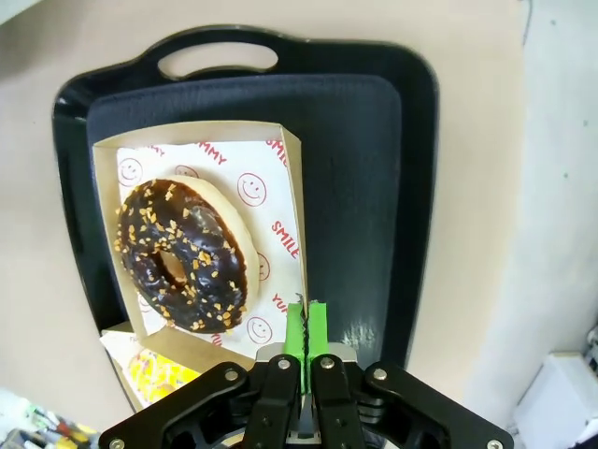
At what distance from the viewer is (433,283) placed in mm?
260

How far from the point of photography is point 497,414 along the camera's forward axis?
4.766ft

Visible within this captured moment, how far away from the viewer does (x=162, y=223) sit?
15.8 cm

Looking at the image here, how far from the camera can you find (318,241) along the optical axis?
0.252m

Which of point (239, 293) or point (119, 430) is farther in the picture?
point (239, 293)

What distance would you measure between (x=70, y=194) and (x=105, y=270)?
80 mm

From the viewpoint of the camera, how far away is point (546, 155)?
0.986 metres

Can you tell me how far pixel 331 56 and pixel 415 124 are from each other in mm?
70

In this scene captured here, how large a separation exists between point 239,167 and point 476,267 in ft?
0.679

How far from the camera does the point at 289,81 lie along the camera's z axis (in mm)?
214

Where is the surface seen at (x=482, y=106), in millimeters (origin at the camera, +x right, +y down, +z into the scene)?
(131, -91, 208)

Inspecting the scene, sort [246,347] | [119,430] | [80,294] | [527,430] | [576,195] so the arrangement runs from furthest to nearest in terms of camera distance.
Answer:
[527,430]
[576,195]
[80,294]
[246,347]
[119,430]

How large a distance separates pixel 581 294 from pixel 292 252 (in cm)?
165.9

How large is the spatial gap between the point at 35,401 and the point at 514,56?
821 mm

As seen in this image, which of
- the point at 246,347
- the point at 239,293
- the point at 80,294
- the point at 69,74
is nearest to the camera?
the point at 239,293

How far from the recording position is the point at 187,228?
6.07 inches

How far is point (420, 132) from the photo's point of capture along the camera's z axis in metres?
0.203

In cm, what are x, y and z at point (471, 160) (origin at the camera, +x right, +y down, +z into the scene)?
(12.5, -5.3, 22.3)

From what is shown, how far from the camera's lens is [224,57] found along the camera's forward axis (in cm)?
20.8

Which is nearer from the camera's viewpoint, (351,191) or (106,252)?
(351,191)

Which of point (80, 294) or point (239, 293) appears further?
point (80, 294)

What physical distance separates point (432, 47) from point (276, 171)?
14.9 cm

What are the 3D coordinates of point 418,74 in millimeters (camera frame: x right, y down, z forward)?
(73, -98, 186)
